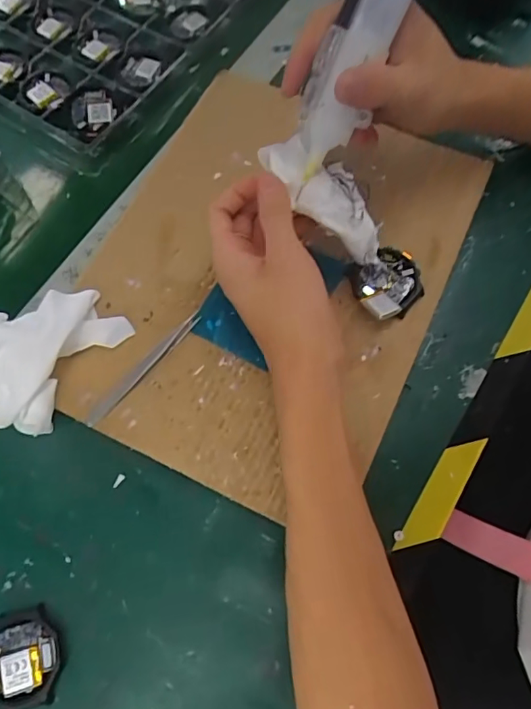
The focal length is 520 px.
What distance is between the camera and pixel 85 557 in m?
0.337

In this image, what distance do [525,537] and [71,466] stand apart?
38.4cm

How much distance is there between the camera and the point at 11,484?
355mm

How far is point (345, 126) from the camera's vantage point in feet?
1.021

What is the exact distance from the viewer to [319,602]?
10.83 inches

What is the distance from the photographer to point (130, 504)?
34.7 cm

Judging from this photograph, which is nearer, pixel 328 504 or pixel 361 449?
pixel 328 504

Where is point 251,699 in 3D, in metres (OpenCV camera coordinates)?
(-0.008, 0.203, 0.307)

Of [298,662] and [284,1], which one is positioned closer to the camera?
[298,662]

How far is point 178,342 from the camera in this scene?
1.217 feet

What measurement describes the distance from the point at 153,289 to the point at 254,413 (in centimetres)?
12.2

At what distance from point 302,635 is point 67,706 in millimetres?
155

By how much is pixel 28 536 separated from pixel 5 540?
1.5 cm

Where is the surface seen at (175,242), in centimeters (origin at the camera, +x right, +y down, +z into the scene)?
(-6.9, -8.6, 40.2)

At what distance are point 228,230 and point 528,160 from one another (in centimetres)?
28.0

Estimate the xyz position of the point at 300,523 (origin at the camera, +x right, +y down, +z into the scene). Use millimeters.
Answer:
(19, 94, 288)

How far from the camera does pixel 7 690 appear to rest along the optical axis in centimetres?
30.5

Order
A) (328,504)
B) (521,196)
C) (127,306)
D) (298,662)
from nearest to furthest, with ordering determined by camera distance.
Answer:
1. (298,662)
2. (328,504)
3. (127,306)
4. (521,196)

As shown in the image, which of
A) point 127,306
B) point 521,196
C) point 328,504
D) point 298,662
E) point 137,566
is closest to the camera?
point 298,662

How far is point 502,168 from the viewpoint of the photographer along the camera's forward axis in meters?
0.428

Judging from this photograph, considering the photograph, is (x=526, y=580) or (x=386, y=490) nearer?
(x=386, y=490)

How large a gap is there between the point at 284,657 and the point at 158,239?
301 millimetres

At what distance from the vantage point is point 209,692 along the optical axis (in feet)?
1.011
